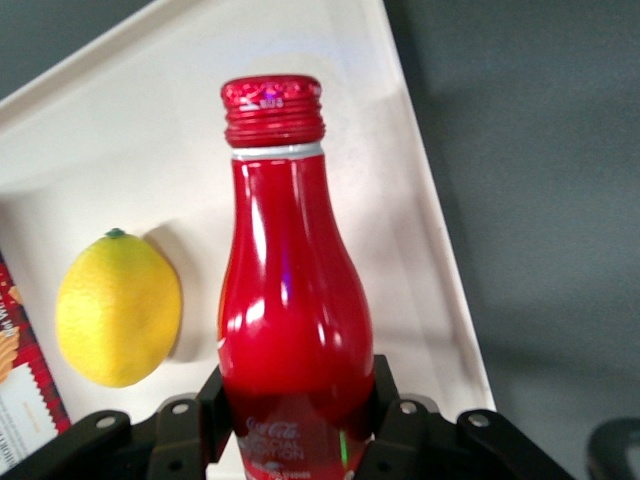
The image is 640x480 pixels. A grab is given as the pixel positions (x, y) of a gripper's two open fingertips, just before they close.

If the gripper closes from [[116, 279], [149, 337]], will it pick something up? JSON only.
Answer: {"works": false, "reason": "too_narrow"}

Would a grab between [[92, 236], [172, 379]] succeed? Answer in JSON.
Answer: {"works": true}

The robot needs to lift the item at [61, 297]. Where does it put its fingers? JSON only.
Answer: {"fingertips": [[82, 245], [193, 363]]}

